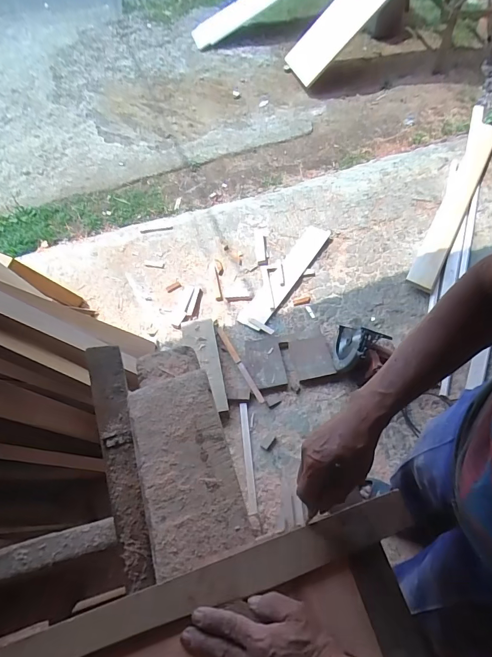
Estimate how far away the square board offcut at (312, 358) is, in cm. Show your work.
Endpoints: (305, 337), (317, 379)
Actual span ≈ 16.4 cm
Apparent span = √((317 - 305)² + (379 - 337)²) = 44 px
Focal length ≈ 380 px
Depth = focal length · actual span / apparent span = 380 · 16.4 / 44 = 141.6 cm
